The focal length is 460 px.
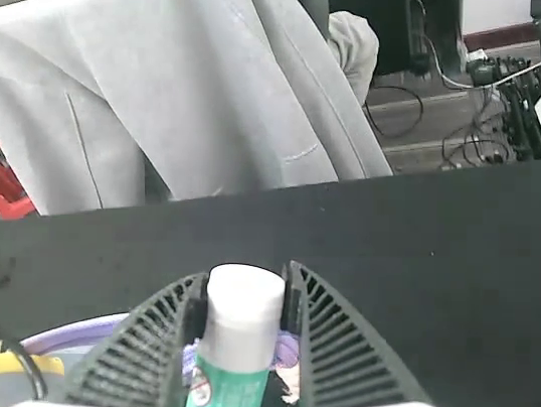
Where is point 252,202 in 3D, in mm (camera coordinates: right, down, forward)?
(-21, -1, 547)

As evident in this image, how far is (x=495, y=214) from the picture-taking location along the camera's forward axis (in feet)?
1.416

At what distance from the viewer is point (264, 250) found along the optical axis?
500 mm

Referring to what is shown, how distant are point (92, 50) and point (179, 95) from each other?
0.132 meters

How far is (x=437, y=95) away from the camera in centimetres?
157.5

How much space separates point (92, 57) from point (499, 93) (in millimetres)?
1270

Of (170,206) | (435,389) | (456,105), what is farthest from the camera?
(456,105)

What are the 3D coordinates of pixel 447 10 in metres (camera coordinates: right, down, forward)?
(0.595, -0.646, 1.541)

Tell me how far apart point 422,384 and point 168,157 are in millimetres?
473

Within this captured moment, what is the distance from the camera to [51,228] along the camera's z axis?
2.134ft

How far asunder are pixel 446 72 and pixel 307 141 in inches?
47.50

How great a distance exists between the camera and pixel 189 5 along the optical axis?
23.56 inches

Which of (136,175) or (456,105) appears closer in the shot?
(136,175)

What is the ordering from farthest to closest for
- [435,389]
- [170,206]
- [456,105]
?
1. [456,105]
2. [170,206]
3. [435,389]

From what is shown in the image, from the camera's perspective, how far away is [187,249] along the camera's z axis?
53.9cm

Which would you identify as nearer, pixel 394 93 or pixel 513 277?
pixel 513 277

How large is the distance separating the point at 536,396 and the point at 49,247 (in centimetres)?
58.4

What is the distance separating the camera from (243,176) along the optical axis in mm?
735

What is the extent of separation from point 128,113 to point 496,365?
551 millimetres

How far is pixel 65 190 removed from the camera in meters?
0.754

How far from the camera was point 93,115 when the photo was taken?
0.713 meters

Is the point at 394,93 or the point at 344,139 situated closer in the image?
the point at 344,139

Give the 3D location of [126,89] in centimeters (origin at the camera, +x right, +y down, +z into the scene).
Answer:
(-20.5, -16.2, 64.9)
